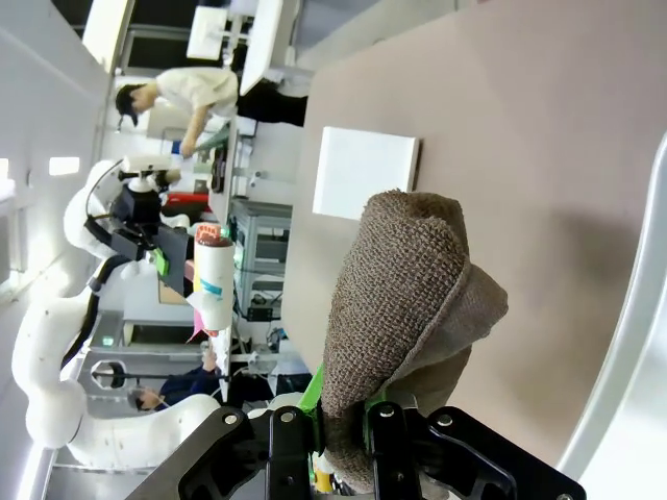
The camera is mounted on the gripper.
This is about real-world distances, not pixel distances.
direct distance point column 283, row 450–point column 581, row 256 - 24.6 centimeters
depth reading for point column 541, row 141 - 26.9 centimeters
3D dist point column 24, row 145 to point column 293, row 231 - 296.9 centimeters
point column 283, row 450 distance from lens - 8.9 centimeters
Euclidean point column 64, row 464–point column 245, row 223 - 288.8 centimeters
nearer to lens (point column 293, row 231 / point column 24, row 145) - point column 293, row 231
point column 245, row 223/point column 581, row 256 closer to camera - point column 581, row 256
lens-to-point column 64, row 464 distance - 248.4 centimeters
